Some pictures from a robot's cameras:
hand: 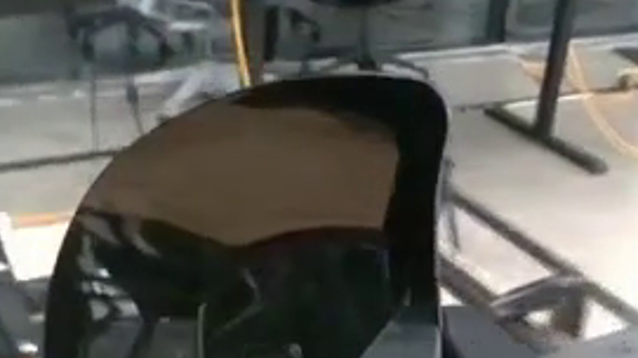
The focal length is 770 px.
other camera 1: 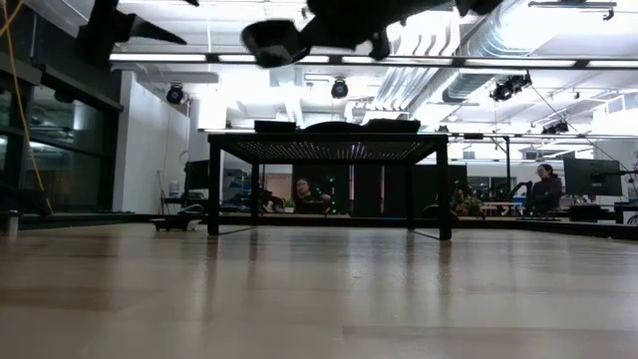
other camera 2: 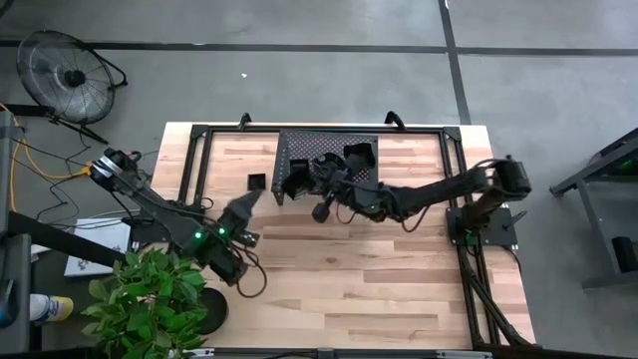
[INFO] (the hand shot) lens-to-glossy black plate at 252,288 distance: 143 mm
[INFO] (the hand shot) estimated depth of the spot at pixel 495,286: 597 mm
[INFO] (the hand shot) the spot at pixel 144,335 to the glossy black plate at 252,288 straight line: 25 mm
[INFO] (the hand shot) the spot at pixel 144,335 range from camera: 150 mm
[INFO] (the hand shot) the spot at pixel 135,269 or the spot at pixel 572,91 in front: The spot at pixel 135,269
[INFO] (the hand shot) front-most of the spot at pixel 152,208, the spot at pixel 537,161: The spot at pixel 152,208
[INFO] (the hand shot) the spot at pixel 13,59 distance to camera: 3464 mm
